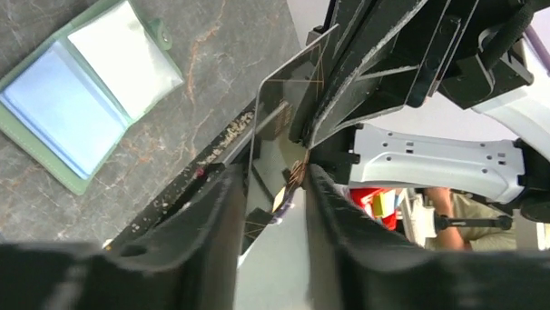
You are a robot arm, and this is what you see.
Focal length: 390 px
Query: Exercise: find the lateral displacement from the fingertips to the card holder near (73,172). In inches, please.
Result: Left by 6.5 in
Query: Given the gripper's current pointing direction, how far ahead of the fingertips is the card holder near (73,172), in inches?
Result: Approximately 3.6 in
